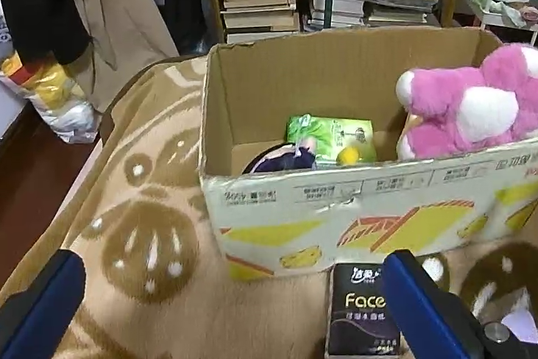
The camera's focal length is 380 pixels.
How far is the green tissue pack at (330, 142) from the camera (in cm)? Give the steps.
Actual span ≈ 7.1 cm
Edges: (286, 138), (374, 146)
Span in the image = sqrt((374 - 286)^2 + (146 - 138)^2) = 88 px
Distance from the camera = focal length * actual span / span in the image = 380 * 7.1 / 88 = 30.7 cm
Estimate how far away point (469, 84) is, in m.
0.18
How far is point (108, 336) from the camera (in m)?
0.25
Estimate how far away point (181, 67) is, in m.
0.50
